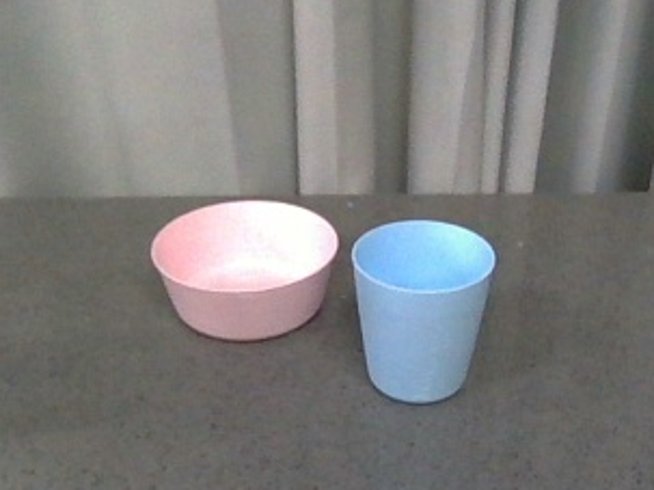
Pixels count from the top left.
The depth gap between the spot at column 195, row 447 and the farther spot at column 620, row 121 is 0.278 metres.
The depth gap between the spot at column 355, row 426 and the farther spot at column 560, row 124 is 0.256 metres.
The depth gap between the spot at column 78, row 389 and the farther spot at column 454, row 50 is 0.158 metres.
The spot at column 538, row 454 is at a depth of 0.445 metres.
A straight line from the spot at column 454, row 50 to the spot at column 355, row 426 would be 0.318 metres long.
